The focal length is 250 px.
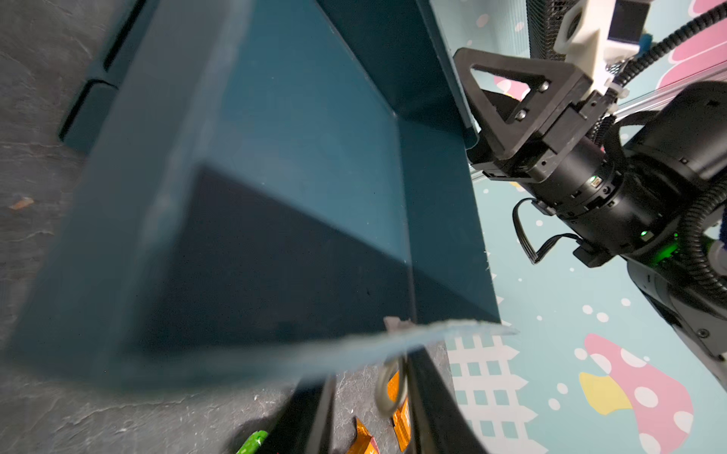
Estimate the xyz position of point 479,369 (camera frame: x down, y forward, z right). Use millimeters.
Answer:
(361, 657, 290)

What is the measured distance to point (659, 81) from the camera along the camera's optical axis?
0.589 m

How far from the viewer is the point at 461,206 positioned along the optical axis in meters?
0.185

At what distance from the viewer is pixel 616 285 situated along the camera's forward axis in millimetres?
560

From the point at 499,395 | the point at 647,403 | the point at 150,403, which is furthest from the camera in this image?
the point at 499,395

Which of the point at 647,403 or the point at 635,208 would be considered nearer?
the point at 635,208

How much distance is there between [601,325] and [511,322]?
0.174 m

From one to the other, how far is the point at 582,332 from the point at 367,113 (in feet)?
2.256

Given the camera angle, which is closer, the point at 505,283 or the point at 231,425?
the point at 231,425

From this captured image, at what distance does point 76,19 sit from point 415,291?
315 mm

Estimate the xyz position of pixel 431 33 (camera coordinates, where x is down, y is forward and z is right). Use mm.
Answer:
(-83, 121, 31)

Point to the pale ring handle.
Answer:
(389, 389)

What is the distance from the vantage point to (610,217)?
19.2cm

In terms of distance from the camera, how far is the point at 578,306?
23.04 inches

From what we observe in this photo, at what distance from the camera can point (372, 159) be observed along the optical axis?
182 mm

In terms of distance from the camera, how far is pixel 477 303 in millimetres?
164

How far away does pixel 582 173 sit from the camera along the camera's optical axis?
0.184 m

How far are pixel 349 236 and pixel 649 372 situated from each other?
0.714 metres
